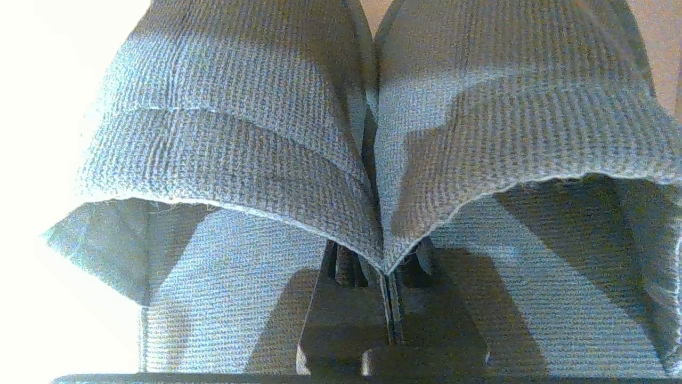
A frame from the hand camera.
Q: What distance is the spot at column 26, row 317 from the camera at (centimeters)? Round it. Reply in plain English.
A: The distance between the lens and the spot at column 26, row 317 is 26 cm.
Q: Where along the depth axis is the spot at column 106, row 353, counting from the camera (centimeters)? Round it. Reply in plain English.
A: Measured from the camera, the spot at column 106, row 353 is 26 cm away.
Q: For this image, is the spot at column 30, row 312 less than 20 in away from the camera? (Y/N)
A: Y
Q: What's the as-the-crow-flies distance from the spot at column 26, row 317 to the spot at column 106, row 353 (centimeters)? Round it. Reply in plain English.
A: As the crow flies, the spot at column 26, row 317 to the spot at column 106, row 353 is 7 cm.
